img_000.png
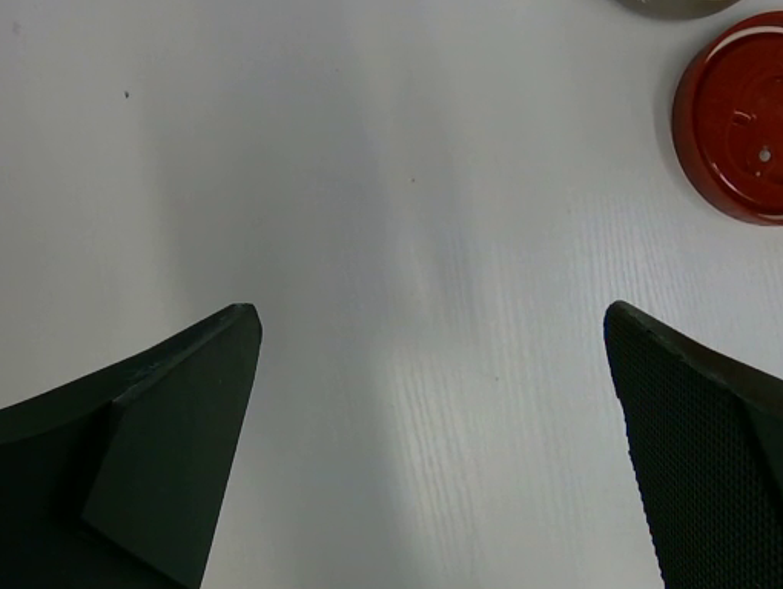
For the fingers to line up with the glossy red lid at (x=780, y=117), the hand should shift 198 mm to the right.
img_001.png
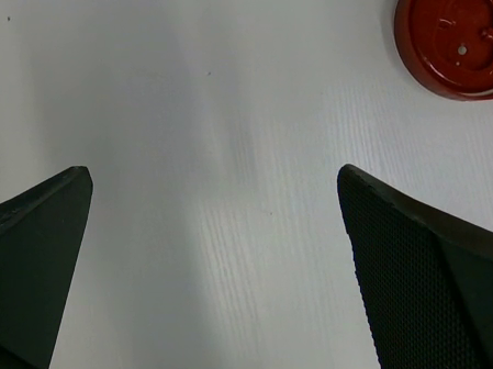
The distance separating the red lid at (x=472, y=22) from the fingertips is 290 mm.
